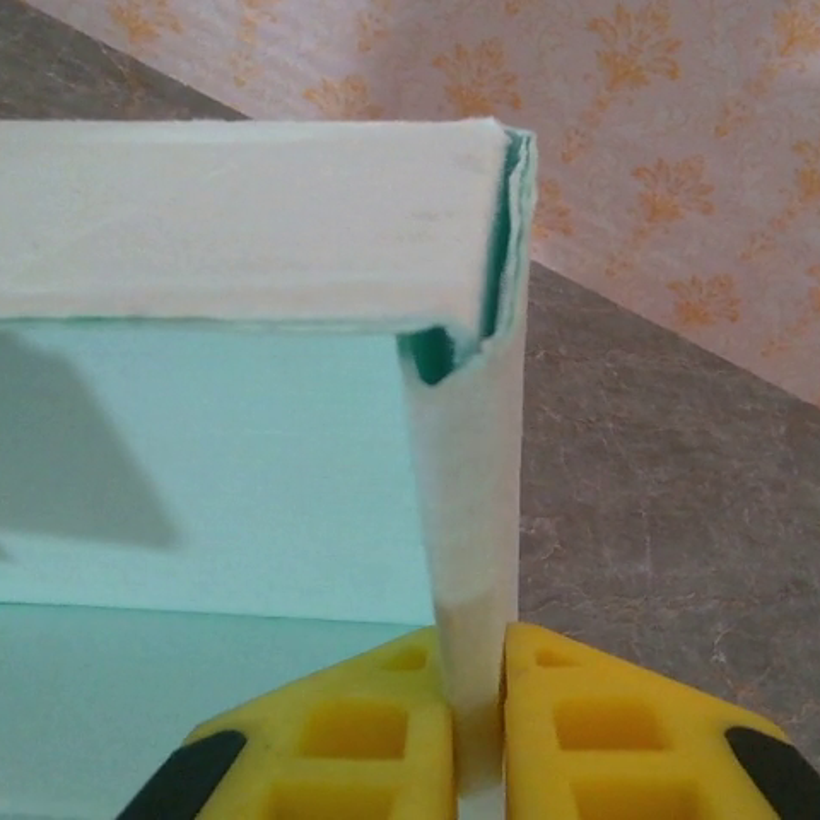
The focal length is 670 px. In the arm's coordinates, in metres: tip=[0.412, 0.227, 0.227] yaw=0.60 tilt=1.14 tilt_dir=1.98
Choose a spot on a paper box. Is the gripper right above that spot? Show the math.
Paper box: pixel (286, 468)
Going straight down, the gripper lands at: (271, 809)
Offset right in the picture: about -0.029 m (measured in the arm's xy plane; from this camera angle, the point appears right of the landing spot)
Offset up in the picture: about 0.038 m
Picture right, in the arm's axes = (cos(yaw), sin(yaw)) = (cos(0.60), sin(0.60)) = (0.825, 0.565)
Picture up, in the arm's axes = (-sin(yaw), cos(yaw)) = (-0.565, 0.825)
Move = offset right * picture right + offset up * picture up = -0.029 * (0.825, 0.565) + 0.038 * (-0.565, 0.825) = (-0.045, 0.015) m
Goal = tip + move = (0.412, 0.227) + (-0.045, 0.015) = (0.367, 0.242) m
Distance to move = sqrt((-0.045)^2 + 0.015^2) = 0.047 m
Lined up (within 0.02 m)? 0.047 >= 0.02, so no
